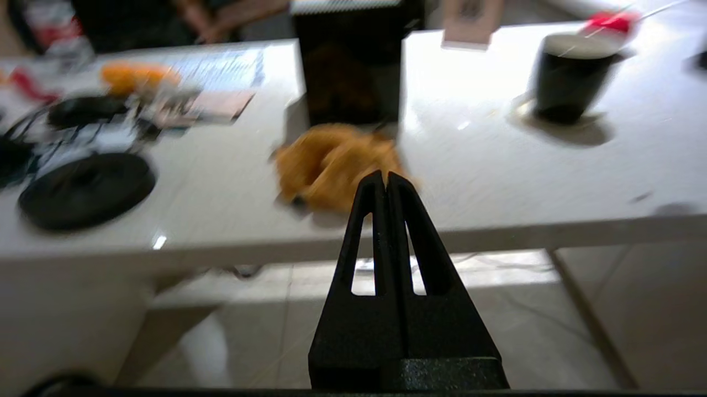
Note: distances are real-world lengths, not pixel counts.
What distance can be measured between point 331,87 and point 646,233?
368 mm

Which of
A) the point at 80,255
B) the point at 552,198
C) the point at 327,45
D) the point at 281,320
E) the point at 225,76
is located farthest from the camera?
the point at 281,320

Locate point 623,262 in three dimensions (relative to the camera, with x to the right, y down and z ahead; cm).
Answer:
(80.1, 17.2, 105.8)

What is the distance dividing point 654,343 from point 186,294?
1498 millimetres

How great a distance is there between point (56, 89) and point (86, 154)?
36.0 cm

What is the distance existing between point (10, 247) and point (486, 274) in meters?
1.321

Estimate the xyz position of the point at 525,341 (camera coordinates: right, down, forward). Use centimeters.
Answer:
(55.8, 44.7, 116.4)

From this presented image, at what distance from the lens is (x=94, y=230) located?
337 mm

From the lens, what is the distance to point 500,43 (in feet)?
2.237

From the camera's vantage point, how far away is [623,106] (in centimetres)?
48.3

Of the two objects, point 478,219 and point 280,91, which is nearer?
point 478,219

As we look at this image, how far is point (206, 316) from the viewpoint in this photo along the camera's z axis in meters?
1.275

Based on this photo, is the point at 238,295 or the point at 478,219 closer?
the point at 478,219

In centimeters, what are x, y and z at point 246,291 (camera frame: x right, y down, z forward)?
(-40.3, 32.3, 133.2)

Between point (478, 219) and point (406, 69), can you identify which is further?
point (406, 69)

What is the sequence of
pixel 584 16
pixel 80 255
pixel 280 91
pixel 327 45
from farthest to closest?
pixel 584 16 → pixel 280 91 → pixel 327 45 → pixel 80 255

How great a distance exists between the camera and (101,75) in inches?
23.51

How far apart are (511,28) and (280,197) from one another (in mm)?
650

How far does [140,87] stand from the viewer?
54.5 centimetres

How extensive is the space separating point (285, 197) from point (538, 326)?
1159mm

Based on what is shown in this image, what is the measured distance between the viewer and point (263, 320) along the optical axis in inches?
49.04

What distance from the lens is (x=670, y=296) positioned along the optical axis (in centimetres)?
90.6

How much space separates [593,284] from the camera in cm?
121.7
